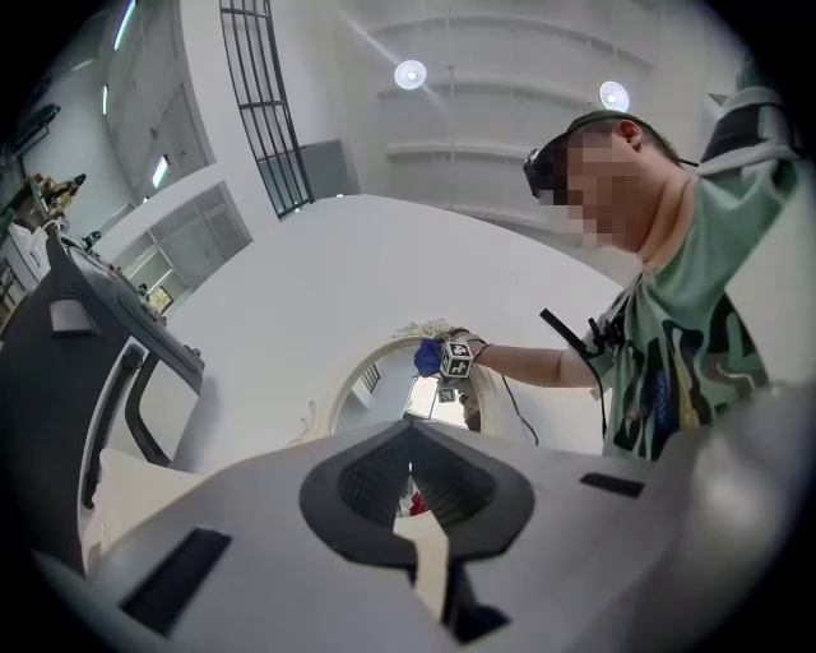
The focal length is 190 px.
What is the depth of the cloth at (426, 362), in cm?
65.5
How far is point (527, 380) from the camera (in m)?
0.44
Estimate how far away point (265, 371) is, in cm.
68.9
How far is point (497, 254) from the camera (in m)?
1.11
